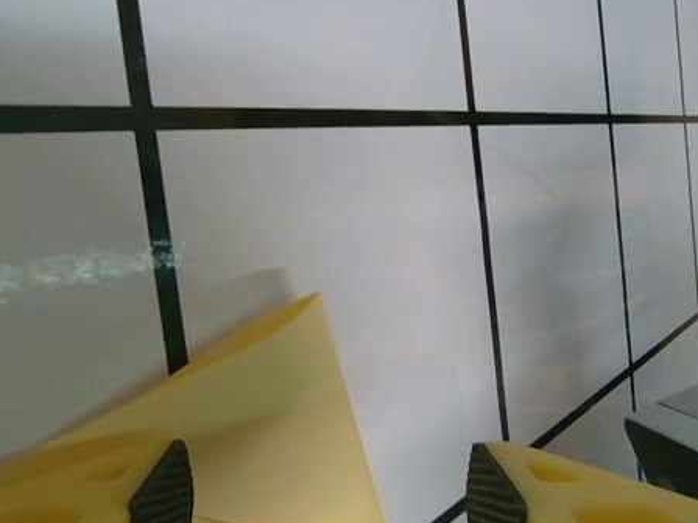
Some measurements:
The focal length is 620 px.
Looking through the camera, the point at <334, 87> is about 13.0 cm away.
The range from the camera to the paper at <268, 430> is 11.4 cm.
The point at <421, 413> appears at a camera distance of 15.1 cm.
